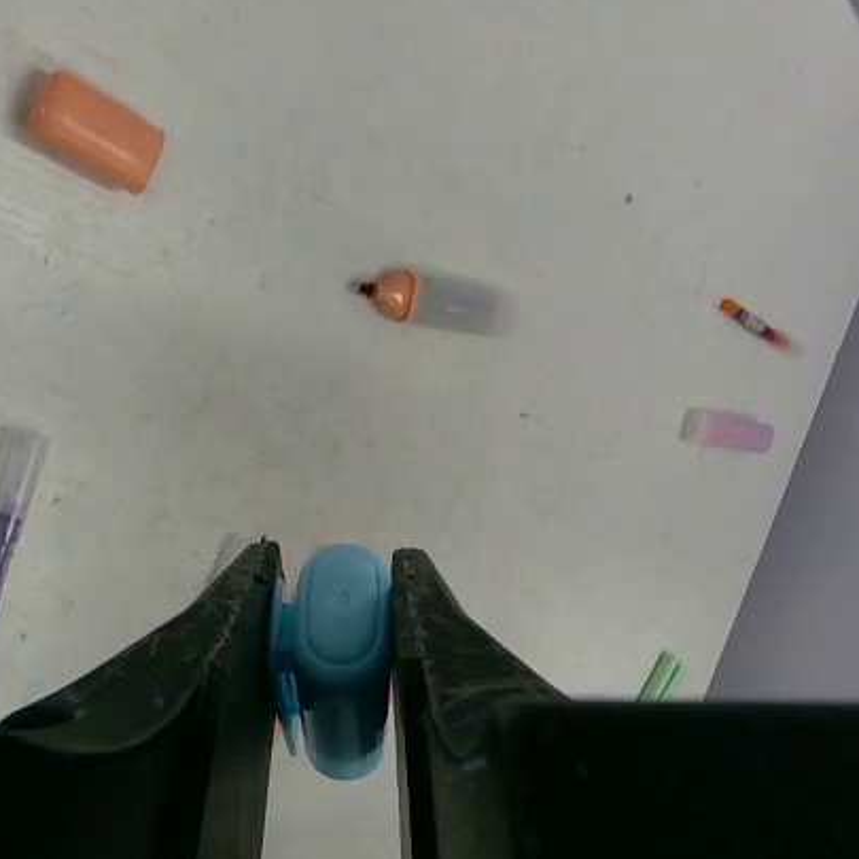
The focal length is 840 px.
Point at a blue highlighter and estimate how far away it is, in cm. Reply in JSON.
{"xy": [329, 635], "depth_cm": 11.5}
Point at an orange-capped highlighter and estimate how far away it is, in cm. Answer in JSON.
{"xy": [83, 126], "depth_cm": 25.9}
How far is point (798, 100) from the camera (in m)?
0.576
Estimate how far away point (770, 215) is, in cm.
59.9
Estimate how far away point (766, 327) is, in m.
0.631
